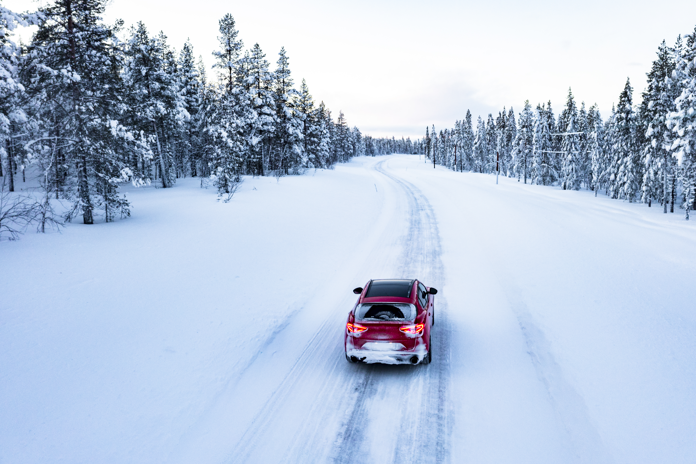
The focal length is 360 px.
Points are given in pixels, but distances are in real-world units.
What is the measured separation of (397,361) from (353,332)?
962 millimetres

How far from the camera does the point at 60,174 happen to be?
18484 mm

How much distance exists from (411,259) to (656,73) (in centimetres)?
3437

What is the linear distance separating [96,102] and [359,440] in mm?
17901

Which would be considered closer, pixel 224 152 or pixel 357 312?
pixel 357 312

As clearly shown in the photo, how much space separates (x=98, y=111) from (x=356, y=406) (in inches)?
683

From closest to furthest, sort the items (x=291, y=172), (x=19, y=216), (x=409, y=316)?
1. (x=409, y=316)
2. (x=19, y=216)
3. (x=291, y=172)

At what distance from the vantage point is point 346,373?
7.07m

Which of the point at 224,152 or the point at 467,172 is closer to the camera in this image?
the point at 224,152

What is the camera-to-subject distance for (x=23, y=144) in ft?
43.8

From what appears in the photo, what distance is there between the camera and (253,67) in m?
35.2

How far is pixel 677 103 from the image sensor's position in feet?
87.2

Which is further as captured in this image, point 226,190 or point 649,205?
point 649,205

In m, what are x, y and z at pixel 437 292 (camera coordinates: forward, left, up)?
(8.48, -2.10, -1.43)

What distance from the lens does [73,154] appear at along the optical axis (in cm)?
1532

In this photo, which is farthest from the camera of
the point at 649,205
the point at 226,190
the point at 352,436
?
the point at 649,205

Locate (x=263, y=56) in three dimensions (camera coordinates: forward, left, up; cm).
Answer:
(3628, 856, 1773)

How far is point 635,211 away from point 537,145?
32.0 metres

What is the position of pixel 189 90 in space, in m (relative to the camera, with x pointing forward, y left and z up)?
(38.31, 16.86, 15.02)

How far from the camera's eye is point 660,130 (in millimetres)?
31438

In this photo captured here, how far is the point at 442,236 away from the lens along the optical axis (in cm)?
1825

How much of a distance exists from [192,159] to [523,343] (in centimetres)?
4750

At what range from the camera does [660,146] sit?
32.0 m
